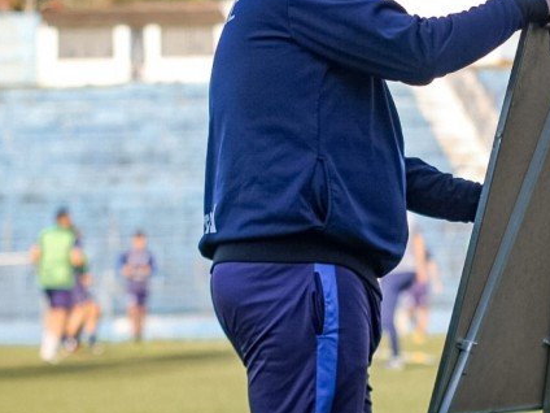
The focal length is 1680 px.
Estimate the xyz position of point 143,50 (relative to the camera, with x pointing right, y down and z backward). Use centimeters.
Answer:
(-418, -496, -5364)

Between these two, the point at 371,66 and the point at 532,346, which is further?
the point at 532,346

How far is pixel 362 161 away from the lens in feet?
13.0

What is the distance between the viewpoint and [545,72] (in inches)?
179

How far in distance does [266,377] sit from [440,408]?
812 mm

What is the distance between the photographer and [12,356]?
2549cm

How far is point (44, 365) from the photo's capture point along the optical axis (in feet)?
74.0

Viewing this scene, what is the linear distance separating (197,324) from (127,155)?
10188 millimetres

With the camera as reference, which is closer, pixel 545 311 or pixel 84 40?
pixel 545 311

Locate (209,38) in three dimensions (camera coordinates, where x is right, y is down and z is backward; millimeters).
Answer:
(-2078, -5330, -53485)

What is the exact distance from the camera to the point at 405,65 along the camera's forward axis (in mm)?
3920

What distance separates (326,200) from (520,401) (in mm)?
1336

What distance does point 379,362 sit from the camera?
20.6 meters

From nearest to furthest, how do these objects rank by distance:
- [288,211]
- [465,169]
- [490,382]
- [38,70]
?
[288,211]
[490,382]
[465,169]
[38,70]

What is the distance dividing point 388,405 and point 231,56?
10478mm

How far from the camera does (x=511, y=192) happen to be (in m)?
4.59

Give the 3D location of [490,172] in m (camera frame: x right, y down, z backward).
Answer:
(0.57, -0.09, -4.44)

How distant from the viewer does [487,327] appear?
4.70 m

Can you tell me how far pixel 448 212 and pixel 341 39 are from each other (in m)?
0.96

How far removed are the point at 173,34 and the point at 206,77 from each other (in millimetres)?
3181

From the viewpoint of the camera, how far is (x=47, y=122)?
144 ft

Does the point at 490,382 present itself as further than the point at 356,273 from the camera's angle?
Yes

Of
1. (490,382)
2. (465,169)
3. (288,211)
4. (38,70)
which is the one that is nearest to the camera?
(288,211)
